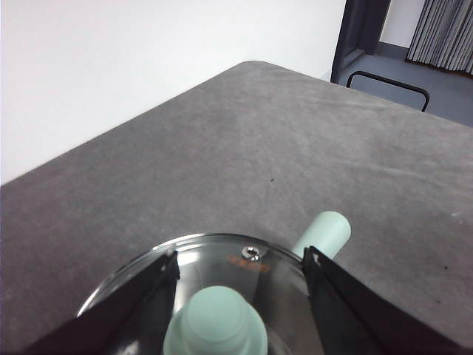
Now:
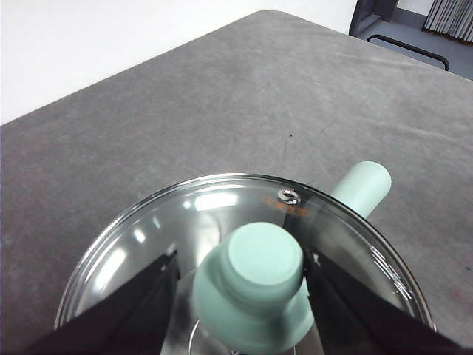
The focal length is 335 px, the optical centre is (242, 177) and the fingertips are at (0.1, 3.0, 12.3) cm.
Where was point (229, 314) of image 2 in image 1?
out of view
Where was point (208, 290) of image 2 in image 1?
[176, 344]
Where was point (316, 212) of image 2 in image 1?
[275, 266]
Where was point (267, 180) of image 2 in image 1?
[234, 238]
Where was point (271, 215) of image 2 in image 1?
[236, 271]
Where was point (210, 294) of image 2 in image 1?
[178, 349]
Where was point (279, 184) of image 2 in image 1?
[244, 241]
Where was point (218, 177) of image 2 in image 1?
[194, 237]
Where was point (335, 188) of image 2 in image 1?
[302, 235]
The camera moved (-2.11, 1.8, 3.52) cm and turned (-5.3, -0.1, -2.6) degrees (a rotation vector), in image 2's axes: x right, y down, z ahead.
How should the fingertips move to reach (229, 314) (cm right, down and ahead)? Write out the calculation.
Same point in image 1: out of view, so can't triangulate
Depth: about 11.8 cm
Right of the camera = (x - centre x) * depth / focal length = (229 - 242) * 11.8 / 335 = -0.5 cm
Down from the camera = (y - centre y) * depth / focal length = (314 - 177) * 11.8 / 335 = 4.8 cm
From the fingertips = (right, down, depth) - fingertips = (-0.5, 4.8, 11.8) - (0.1, 3.0, 12.3) = (-0.6, 1.8, -0.5) cm
Is that point where the fingertips would close? maybe
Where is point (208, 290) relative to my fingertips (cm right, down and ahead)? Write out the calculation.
Same point in image 1: (176, 344)
Lens distortion: small
Without the rotation = (176, 344) rotated by (5.3, 0.1, 2.6) degrees = (173, 304)
Disparity in x = 173 - 208 = -35 px
Pixels from centre = 173 - 242 = -69 px
Depth = (focal length * move right - pixels from centre * move ahead) / disparity = (335 * (-2.11) - (-69) * 3.52) / (-35) = (-706.85 - (-242.88)) / (-35) = -463.97 / (-35) = 13.3 cm
Right of the camera = (x - centre x) * depth / focal length = (208 - 242) * 13.3 / 335 = -1.3 cm
Down from the camera = (y - centre y) * depth / focal length = (290 - 177) * 13.3 / 335 = 4.5 cm
From the fingertips = (right, down, depth) - fingertips = (-1.3, 4.5, 13.3) - (0.1, 3.0, 12.3) = (-1.4, 1.5, 1.0) cm
Is that point where the fingertips would close? maybe
